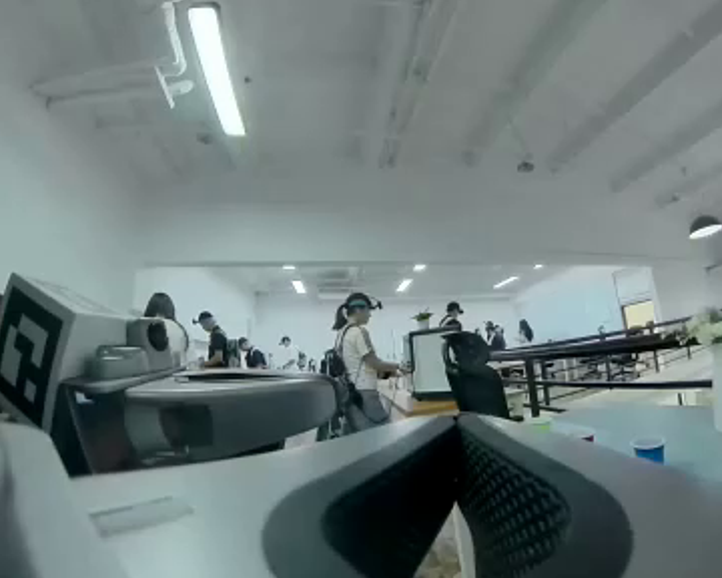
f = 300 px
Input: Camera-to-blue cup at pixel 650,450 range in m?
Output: 0.38
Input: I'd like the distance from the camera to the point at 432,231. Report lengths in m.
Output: 3.76
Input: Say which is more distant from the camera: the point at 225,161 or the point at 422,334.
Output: point at 225,161
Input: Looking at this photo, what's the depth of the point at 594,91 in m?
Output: 2.34
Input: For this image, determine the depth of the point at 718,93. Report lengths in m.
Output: 1.55
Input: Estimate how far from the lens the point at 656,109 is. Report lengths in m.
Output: 2.21
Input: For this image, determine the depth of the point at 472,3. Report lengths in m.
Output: 1.74
